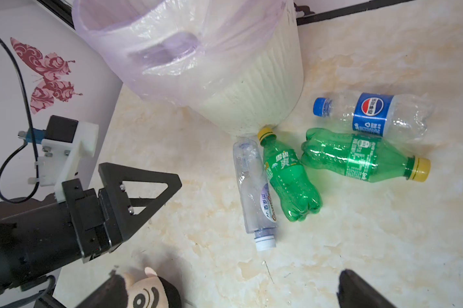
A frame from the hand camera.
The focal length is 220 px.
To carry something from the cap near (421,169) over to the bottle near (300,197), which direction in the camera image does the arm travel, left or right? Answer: left
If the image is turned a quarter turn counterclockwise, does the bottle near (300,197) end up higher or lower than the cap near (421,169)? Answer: lower
